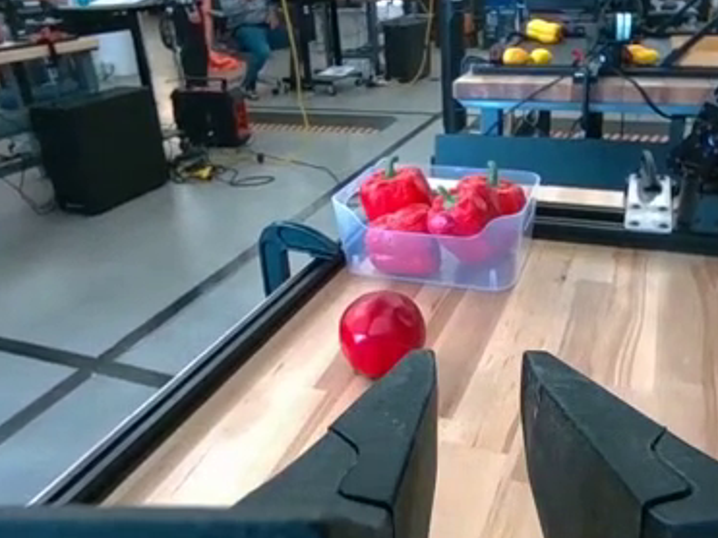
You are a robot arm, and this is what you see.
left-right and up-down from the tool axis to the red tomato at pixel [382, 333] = left: 5 cm; down: 15 cm
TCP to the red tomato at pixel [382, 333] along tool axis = 33 cm
